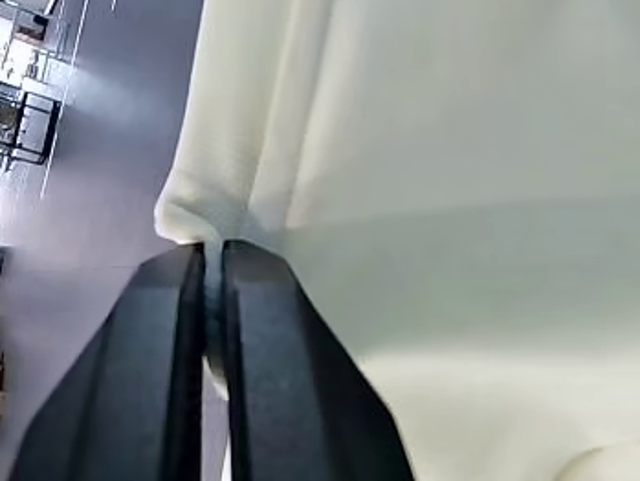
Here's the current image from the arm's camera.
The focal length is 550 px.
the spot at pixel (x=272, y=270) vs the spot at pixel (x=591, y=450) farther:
the spot at pixel (x=591, y=450)
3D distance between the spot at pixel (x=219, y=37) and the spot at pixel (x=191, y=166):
2.4 cm
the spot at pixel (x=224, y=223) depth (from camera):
9.4 cm
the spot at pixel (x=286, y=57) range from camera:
10.1 cm
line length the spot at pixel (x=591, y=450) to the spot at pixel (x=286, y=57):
11.7 cm
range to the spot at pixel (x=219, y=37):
9.9 cm
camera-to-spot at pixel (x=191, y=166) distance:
9.6 cm
